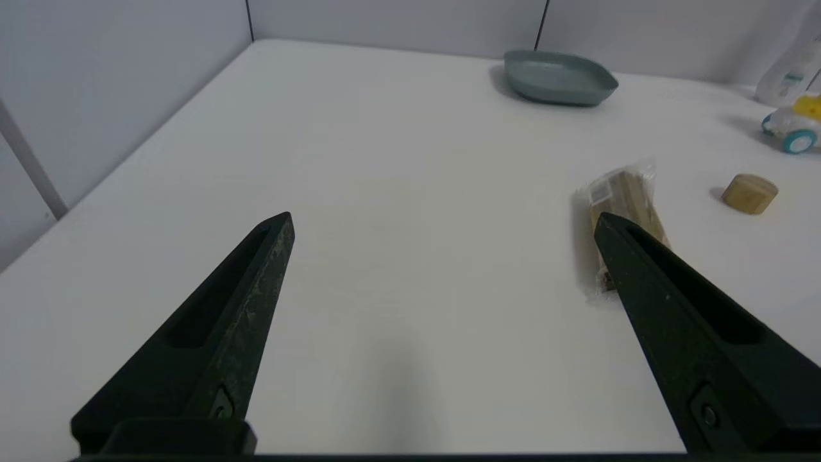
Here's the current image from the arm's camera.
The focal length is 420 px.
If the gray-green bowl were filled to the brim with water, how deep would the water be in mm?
16

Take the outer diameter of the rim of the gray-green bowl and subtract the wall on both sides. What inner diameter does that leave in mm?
129

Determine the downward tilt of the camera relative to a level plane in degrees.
40

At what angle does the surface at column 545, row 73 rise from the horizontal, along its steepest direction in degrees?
6

